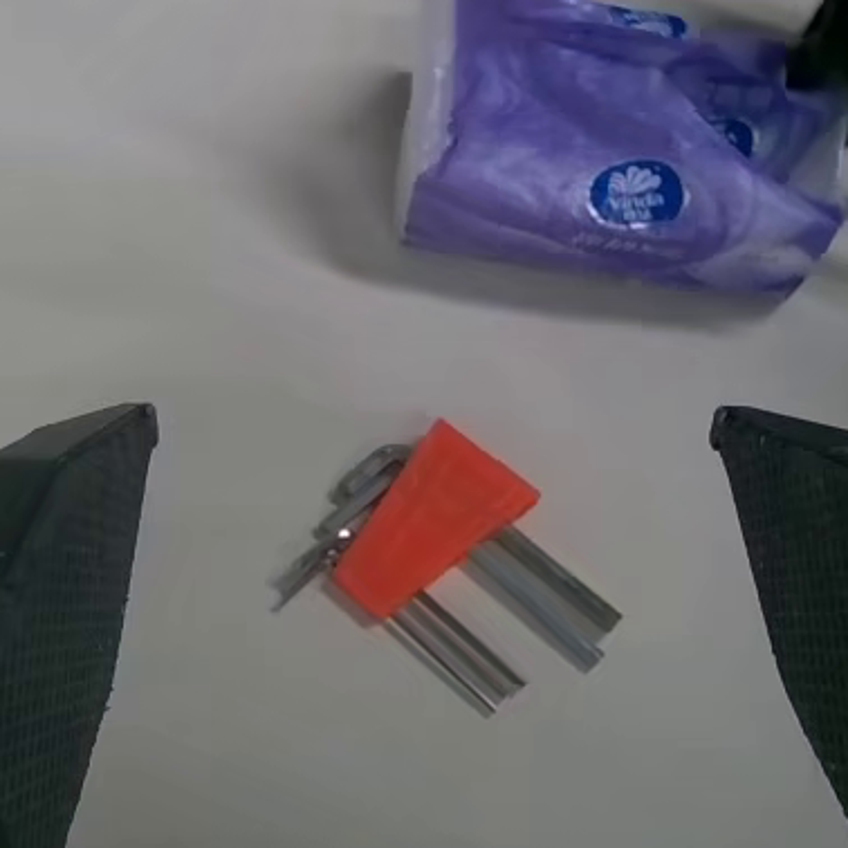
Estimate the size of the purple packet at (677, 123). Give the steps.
Real size ≈ 12.5 cm
Edges: (417, 85), (841, 147)
Size in the image = √((841 - 417)² + (147 - 85)²) = 429 px
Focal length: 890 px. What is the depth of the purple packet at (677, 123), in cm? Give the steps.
Distance from the camera = focal length × real size / size in the image = 890 × 12.5 / 429 = 25.9 cm
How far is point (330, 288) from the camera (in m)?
0.25
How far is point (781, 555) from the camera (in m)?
0.09
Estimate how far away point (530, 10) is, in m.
0.25
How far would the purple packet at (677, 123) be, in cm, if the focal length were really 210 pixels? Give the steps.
Distance from the camera = focal length × real size / size in the image = 210 × 12.5 / 429 = 6.1 cm
